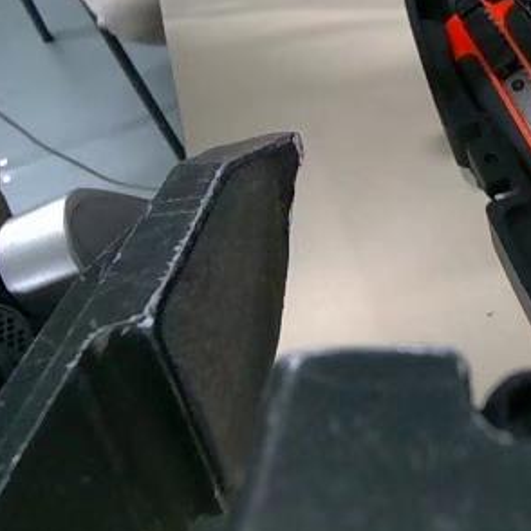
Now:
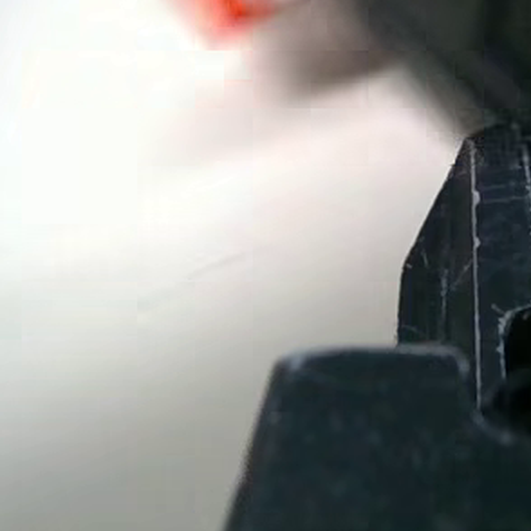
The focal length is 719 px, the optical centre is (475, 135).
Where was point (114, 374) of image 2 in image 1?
[511, 353]
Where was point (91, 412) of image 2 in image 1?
[499, 370]
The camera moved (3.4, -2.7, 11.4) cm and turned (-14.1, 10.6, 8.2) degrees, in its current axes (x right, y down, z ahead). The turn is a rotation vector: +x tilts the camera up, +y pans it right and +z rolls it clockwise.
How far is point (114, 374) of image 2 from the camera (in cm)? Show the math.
In image 1: (511, 353)
Lens distortion: small
With the camera's turn undone = (511, 353) rotated by (14.1, -10.6, -8.2) degrees = (396, 173)
Shift in x = 396 - 114 = 282 px
Pixels from centre = 396 - 475 = -79 px
Depth = (focal length · move right - pixels from centre · move ahead) / shift = (719 · 3.4 - (-79) · 11.4) / 282 = (2444.6 - (-900.6)) / 282 = 3345.2 / 282 = 11.9 cm
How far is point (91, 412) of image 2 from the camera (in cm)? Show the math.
In image 1: (499, 370)
Lens distortion: too large to triangulate
Depth ≈ 11.5 cm
